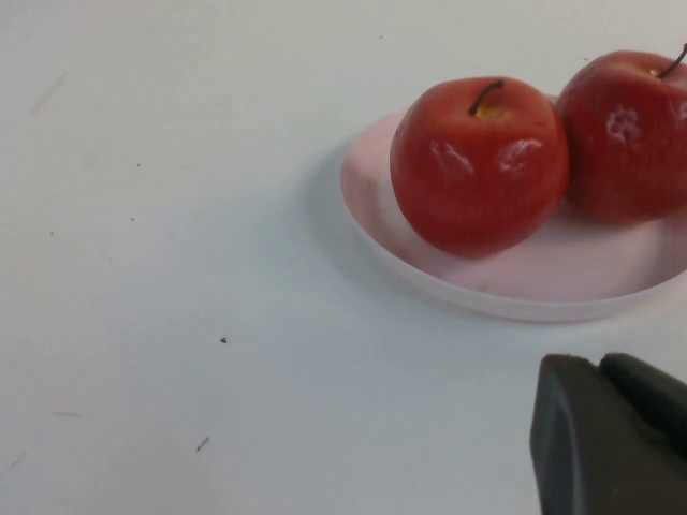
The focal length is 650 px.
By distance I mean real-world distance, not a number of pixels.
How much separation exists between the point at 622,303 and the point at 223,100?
11.40 inches

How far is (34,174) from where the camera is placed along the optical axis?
1.266 ft

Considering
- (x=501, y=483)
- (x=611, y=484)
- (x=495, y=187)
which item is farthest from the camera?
(x=495, y=187)

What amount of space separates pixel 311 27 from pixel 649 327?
0.36 m

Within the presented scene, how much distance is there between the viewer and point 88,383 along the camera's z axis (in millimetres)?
270

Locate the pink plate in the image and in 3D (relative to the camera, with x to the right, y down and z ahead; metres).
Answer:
(515,291), at (0.081, 0.012, 0.297)

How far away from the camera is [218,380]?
268mm

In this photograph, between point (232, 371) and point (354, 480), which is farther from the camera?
point (232, 371)

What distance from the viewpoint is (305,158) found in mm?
387

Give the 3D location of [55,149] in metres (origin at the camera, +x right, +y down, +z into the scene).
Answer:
(-0.176, -0.072, 0.405)

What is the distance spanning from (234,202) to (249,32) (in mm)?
226

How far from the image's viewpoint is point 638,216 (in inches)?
11.89

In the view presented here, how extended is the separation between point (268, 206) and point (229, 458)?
0.502ft

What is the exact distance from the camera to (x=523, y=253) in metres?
0.32

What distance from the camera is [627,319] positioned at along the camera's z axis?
0.930ft

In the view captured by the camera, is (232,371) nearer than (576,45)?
Yes

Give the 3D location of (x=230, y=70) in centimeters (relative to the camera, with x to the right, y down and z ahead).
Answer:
(-8.0, -14.4, 47.7)

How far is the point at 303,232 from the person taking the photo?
336 mm
